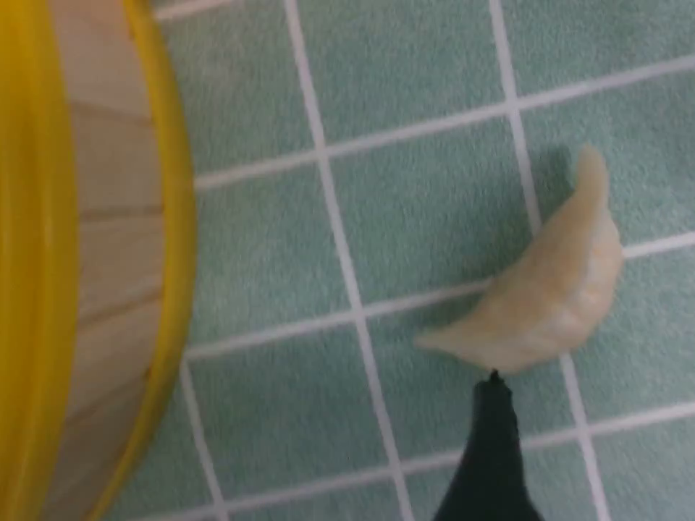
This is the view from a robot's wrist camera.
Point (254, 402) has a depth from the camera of 175 mm.
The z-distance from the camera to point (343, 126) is 166 mm.
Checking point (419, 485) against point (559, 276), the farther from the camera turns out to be point (419, 485).
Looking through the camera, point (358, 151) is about 166 mm away.
